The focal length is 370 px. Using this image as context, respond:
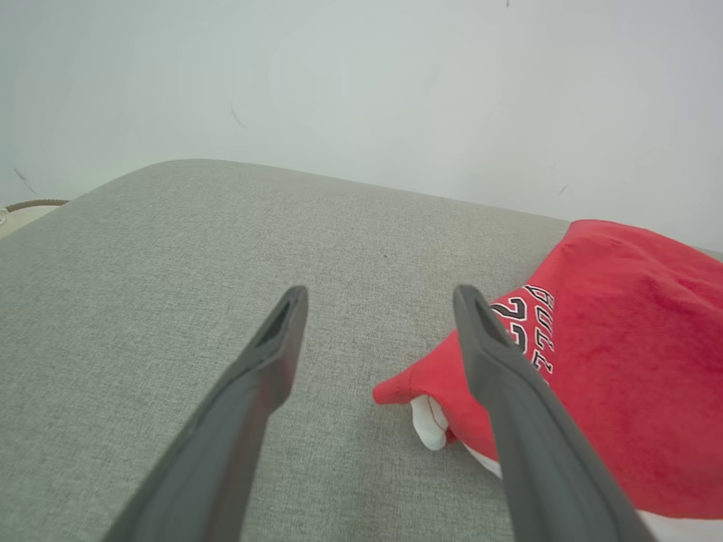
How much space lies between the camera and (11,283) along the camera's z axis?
0.233m

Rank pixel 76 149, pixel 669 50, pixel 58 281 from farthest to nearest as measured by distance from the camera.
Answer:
pixel 76 149
pixel 669 50
pixel 58 281

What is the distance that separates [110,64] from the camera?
1.818ft

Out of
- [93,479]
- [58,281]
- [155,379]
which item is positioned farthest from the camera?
[58,281]

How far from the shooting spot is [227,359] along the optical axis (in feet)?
0.658

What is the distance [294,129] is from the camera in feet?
1.889

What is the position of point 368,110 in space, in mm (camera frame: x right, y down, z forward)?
(9, -245, 550)

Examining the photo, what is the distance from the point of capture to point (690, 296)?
205mm

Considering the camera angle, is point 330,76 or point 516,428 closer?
point 516,428

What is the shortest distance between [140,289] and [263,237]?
0.312 feet

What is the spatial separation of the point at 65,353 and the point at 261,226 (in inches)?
6.26

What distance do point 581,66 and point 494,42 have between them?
0.427 ft

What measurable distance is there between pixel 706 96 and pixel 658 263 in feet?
1.563

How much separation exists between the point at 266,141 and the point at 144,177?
0.765 feet

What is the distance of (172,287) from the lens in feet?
0.786

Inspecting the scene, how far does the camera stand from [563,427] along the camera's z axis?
0.063 meters

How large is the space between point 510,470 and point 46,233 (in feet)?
1.179

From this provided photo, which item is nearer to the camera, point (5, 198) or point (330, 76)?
point (330, 76)

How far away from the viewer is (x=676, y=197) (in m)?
0.568

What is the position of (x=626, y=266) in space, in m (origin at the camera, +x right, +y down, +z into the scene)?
(0.164, -0.003, 0.221)

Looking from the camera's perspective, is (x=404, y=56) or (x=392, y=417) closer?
(x=392, y=417)

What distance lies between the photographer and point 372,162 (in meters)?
0.589

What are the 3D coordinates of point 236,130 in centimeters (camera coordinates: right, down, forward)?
(-20.3, -22.6, 58.5)
